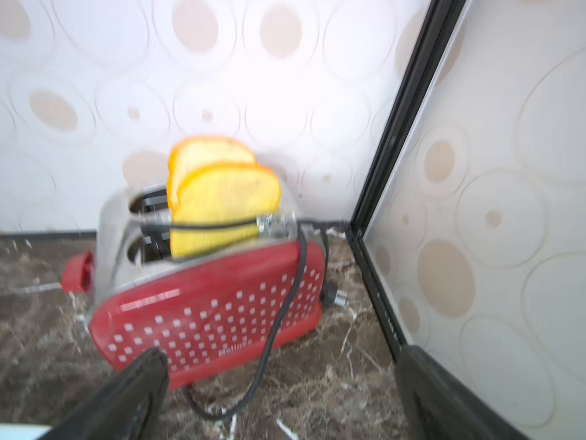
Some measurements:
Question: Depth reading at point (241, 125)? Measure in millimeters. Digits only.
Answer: 410

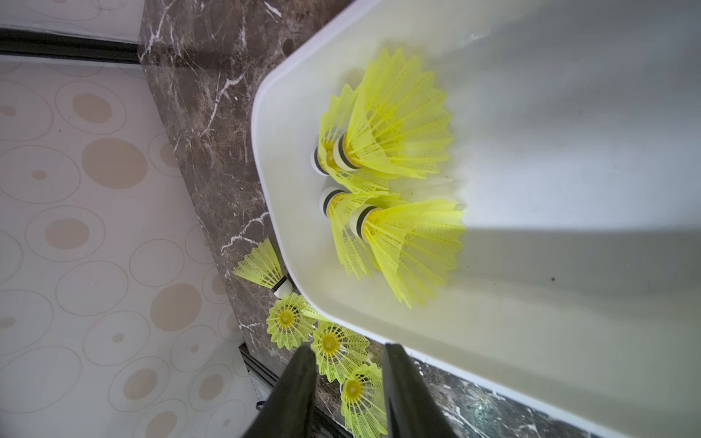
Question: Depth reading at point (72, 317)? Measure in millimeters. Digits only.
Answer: 485

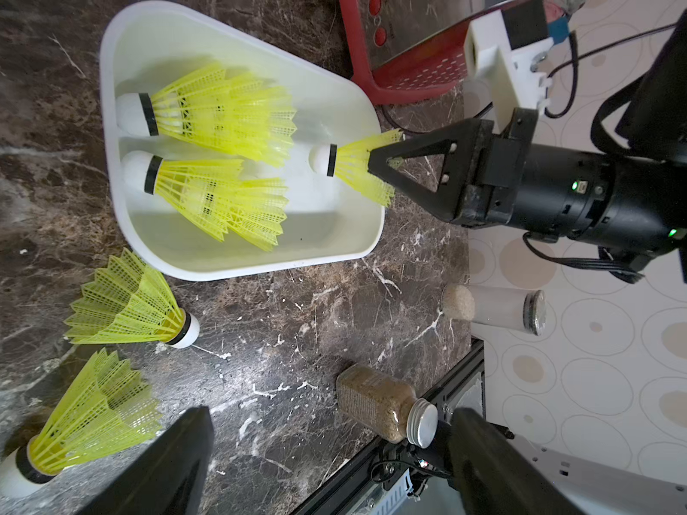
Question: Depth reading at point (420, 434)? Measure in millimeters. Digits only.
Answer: 297

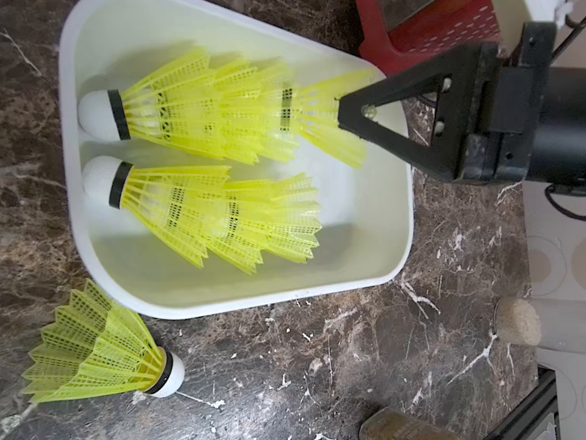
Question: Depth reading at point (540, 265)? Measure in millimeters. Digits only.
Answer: 624

